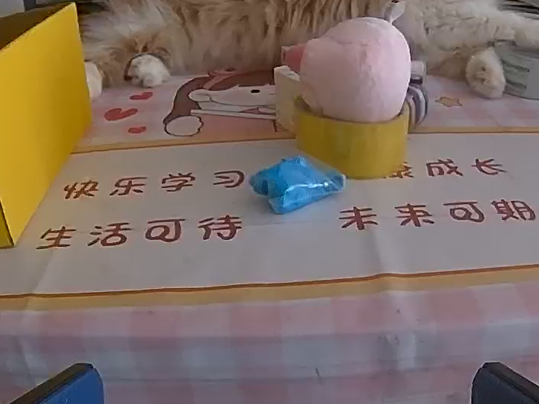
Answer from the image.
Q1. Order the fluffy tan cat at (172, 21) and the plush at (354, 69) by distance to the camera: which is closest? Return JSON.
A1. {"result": "plush"}

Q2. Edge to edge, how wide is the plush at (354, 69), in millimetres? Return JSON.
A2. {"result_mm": 80}

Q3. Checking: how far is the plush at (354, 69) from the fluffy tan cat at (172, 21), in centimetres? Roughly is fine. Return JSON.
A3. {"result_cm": 31}

